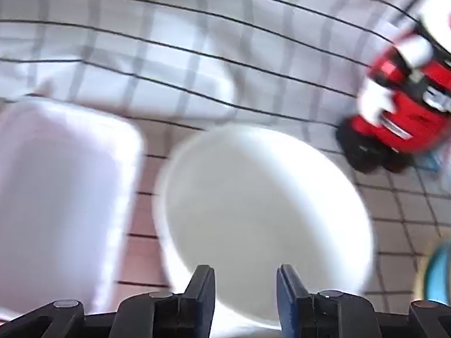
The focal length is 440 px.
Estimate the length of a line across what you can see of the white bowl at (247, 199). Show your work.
Actual span ≈ 14.7 cm
Edge pixels: (158, 180), (370, 272)
Span in the image = √((370 − 158)² + (272 − 180)²) = 231 px
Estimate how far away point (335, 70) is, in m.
0.442
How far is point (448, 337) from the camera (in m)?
0.076
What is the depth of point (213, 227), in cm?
33.3
